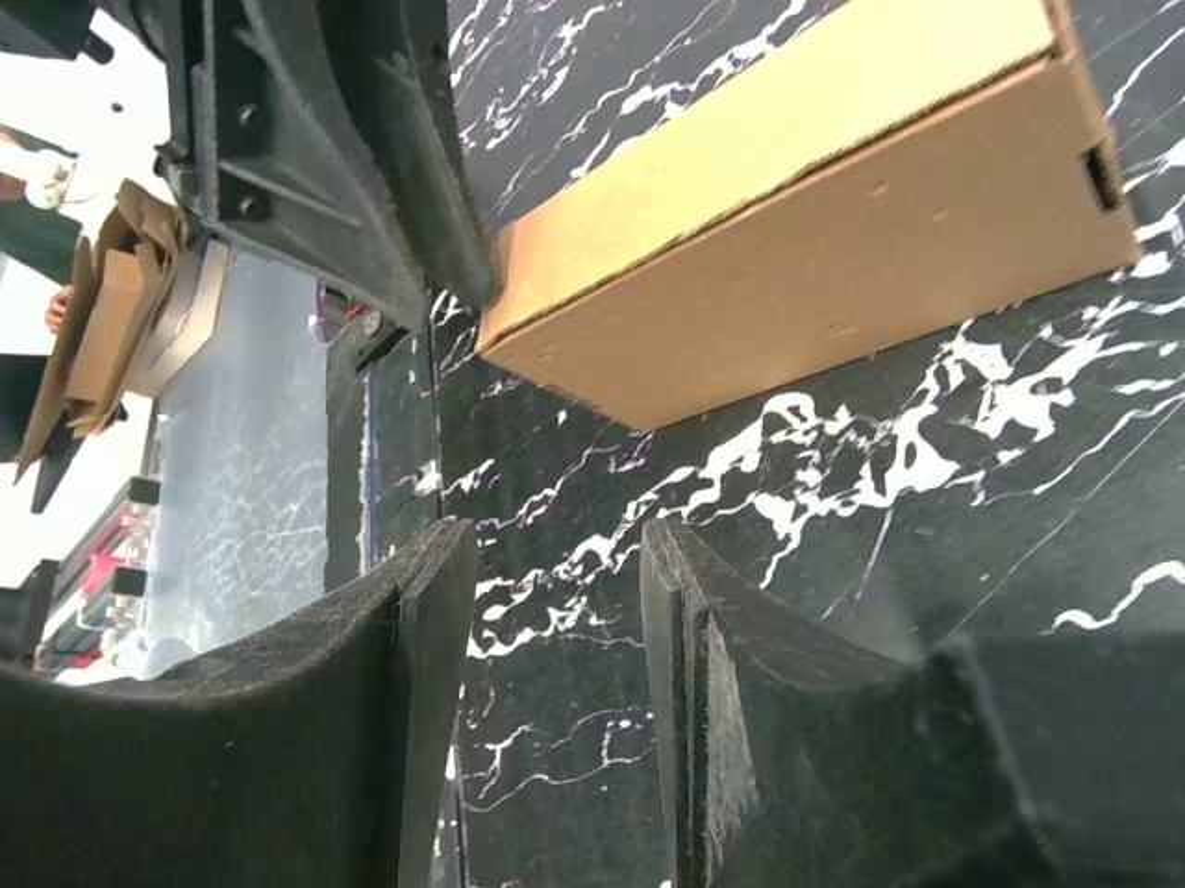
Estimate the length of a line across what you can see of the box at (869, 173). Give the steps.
Real size ≈ 16.9 cm
Endpoints: (490, 307), (1093, 95)
Size in the image = sqrt((1093 - 490)^2 + (307 - 95)^2) = 639 px
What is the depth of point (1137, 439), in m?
0.19
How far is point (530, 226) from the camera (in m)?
0.24
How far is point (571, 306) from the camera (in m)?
0.22
